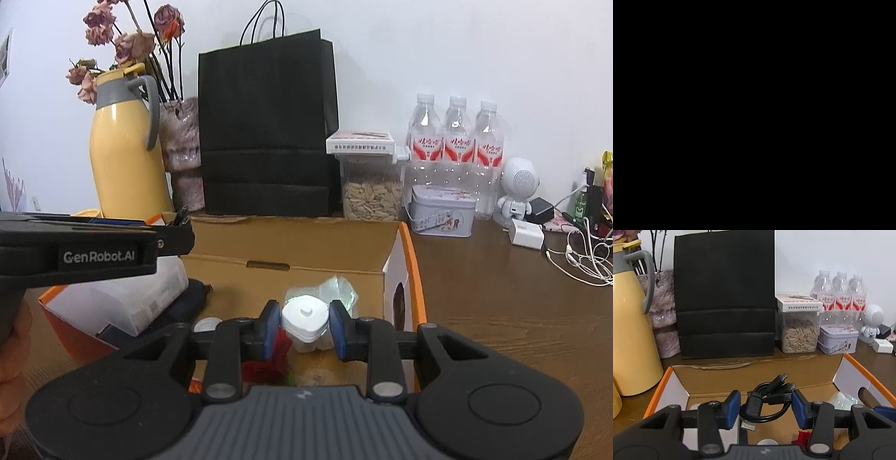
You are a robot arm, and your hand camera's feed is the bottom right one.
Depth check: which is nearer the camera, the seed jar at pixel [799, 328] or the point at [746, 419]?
The point at [746, 419].
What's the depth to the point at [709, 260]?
Approx. 403mm.
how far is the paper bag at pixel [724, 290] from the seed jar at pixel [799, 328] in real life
Approx. 210mm.
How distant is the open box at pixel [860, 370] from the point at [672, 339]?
Approx. 461mm.
